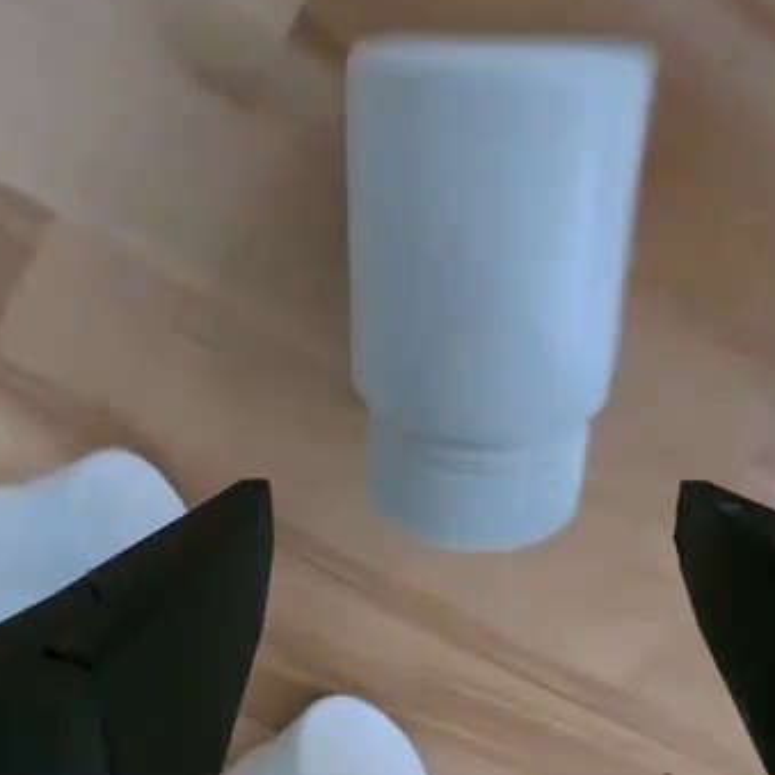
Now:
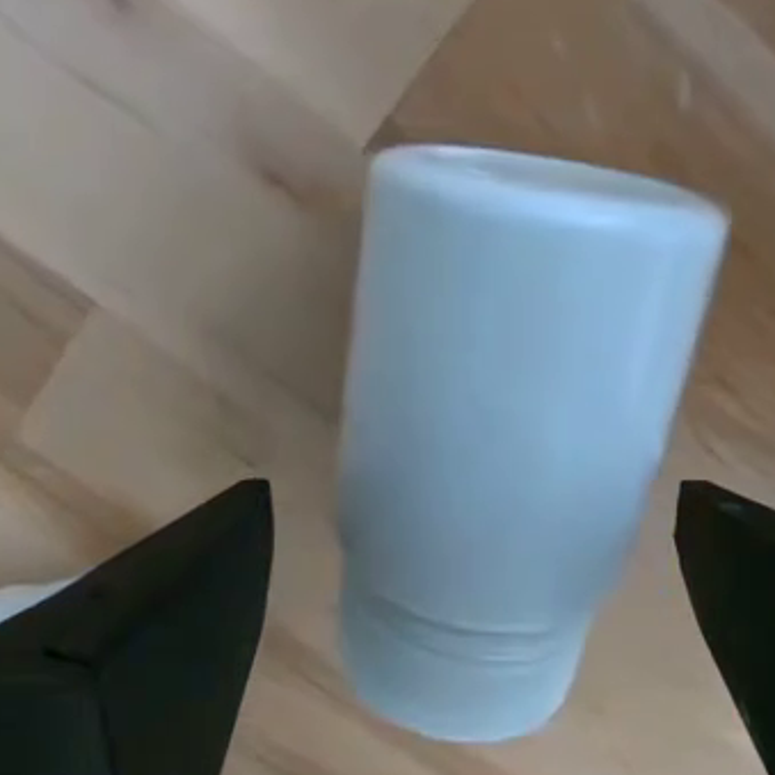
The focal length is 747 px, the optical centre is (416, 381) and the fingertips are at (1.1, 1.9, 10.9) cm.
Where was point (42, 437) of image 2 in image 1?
[16, 347]
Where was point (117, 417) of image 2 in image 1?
[87, 319]
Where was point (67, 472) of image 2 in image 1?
[45, 378]
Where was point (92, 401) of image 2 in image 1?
[62, 307]
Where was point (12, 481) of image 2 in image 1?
out of view
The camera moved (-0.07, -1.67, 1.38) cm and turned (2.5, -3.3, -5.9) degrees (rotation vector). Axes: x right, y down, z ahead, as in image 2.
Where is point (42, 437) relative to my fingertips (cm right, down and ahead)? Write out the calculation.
Same point in image 1: (16, 347)
Lens distortion: small
With the camera's turn undone = (16, 347) rotated by (-2.5, 3.3, 5.9) degrees = (74, 343)
Shift in y = 343 - 437 = -94 px
Pixels from centre = 343 - 381 = -38 px
Depth = (focal length * move down - pixels from centre * move ahead) / shift = (747 * (-1.67) - (-38) * 1.38) / (-94) = (-1247.49 - (-52.44)) / (-94) = -1195.05 / (-94) = 12.7 cm
Right of the camera = (x - centre x) * depth / focal length = (42 - 416) * 12.7 / 747 = -6.4 cm
Down from the camera = (y - centre y) * depth / focal length = (437 - 381) * 12.7 / 747 = 1.0 cm
From the fingertips = (right, down, depth) - fingertips = (-6.4, 1.0, 12.7) - (1.1, 1.9, 10.9) = (-7.5, -0.9, 1.8) cm
If I closed now, would that point be between the fingertips? no
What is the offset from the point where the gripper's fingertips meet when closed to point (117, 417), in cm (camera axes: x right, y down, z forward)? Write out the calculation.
Same point in image 1: (87, 319)
Lens distortion: small
With the camera's turn undone = (87, 319) rotated by (-2.5, 3.3, 5.9) degrees = (144, 322)
Shift in y = 322 - 417 = -95 px
Pixels from centre = 322 - 381 = -59 px
Depth = (focal length * move down - pixels from centre * move ahead) / shift = (747 * (-1.67) - (-59) * 1.38) / (-95) = (-1247.49 - (-81.42)) / (-95) = -1166.07 / (-95) = 12.3 cm
Right of the camera = (x - centre x) * depth / focal length = (117 - 416) * 12.3 / 747 = -4.9 cm
Down from the camera = (y - centre y) * depth / focal length = (417 - 381) * 12.3 / 747 = 0.6 cm
From the fingertips = (right, down, depth) - fingertips = (-4.9, 0.6, 12.3) - (1.1, 1.9, 10.9) = (-6.0, -1.3, 1.4) cm
If I closed now, would that point be between the fingertips? no
